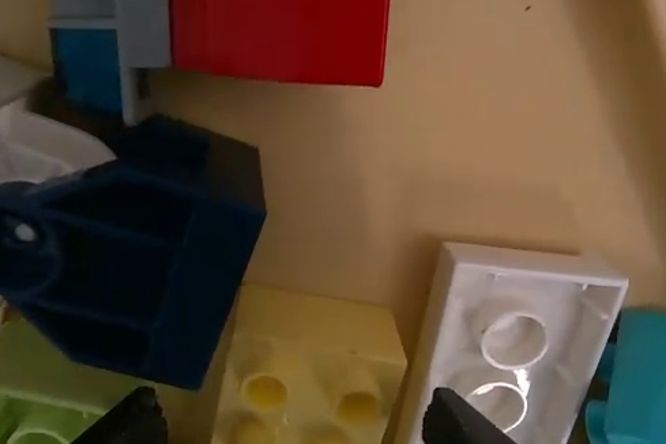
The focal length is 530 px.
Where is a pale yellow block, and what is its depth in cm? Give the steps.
Position in the image: (315, 364)
Edges: (222, 382), (388, 413)
Size in the image = sqrt((388 - 222)^2 + (413 - 382)^2) = 169 px
Physical size: about 3.1 cm
Distance = focal length * physical size / size in the image = 530 * 3.1 / 169 = 9.7 cm
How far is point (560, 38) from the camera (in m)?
0.092
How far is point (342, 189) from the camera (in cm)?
10.3
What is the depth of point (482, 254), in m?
0.104
